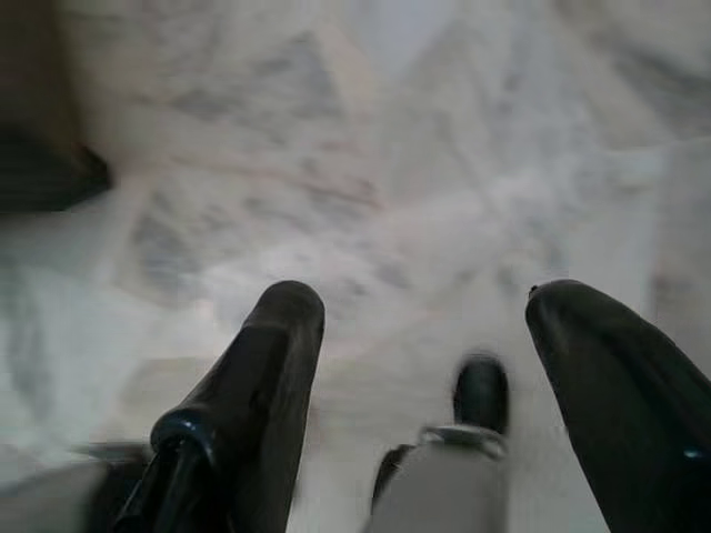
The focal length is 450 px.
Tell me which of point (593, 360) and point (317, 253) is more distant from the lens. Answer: point (317, 253)
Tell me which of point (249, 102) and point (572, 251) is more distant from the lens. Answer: point (249, 102)
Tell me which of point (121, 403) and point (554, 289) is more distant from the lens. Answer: point (121, 403)
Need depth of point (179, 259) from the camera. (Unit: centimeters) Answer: 79.5
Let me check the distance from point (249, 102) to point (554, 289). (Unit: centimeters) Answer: 79.4
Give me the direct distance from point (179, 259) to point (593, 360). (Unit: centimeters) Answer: 80.0
